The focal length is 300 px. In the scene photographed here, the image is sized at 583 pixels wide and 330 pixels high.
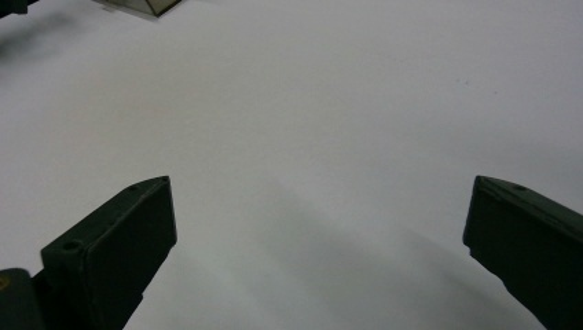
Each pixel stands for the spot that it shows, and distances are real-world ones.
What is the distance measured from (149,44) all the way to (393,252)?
0.945 ft

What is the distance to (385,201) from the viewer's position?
133mm

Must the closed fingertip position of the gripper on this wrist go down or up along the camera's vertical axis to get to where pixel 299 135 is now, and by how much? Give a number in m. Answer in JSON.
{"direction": "up", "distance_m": 0.023}

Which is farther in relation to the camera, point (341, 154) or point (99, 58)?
point (99, 58)

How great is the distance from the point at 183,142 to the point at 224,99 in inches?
1.64

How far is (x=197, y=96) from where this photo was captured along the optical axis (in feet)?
0.702

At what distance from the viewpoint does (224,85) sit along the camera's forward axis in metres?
0.215

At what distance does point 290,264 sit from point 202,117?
0.119m

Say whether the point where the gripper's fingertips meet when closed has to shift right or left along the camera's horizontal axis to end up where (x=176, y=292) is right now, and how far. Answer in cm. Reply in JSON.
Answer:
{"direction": "left", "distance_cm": 5.8}

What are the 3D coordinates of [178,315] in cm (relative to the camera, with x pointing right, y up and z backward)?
(-4.7, -6.2, -12.2)

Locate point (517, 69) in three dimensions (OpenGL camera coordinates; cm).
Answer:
(12.5, 5.2, -16.3)

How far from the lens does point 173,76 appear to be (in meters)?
0.240

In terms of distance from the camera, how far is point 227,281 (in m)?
0.127

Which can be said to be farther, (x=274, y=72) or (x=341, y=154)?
(x=274, y=72)

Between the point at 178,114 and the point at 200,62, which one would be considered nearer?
the point at 178,114

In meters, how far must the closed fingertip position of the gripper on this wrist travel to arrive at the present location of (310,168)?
0.041

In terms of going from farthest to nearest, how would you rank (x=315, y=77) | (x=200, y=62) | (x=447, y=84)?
(x=200, y=62), (x=315, y=77), (x=447, y=84)

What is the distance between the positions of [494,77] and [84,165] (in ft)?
0.836

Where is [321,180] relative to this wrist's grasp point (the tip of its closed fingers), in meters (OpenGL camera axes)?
(0.006, -0.001, -0.035)

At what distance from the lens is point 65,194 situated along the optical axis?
0.183m

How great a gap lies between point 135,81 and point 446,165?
240mm

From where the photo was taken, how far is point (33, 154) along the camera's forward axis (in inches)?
8.52

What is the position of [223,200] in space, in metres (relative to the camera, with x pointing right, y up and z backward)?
(-0.035, -0.018, -0.153)

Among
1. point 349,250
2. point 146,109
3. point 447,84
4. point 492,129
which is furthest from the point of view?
point 146,109

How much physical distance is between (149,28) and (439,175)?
0.317 meters

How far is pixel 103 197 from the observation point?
174 mm

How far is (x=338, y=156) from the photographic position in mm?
154
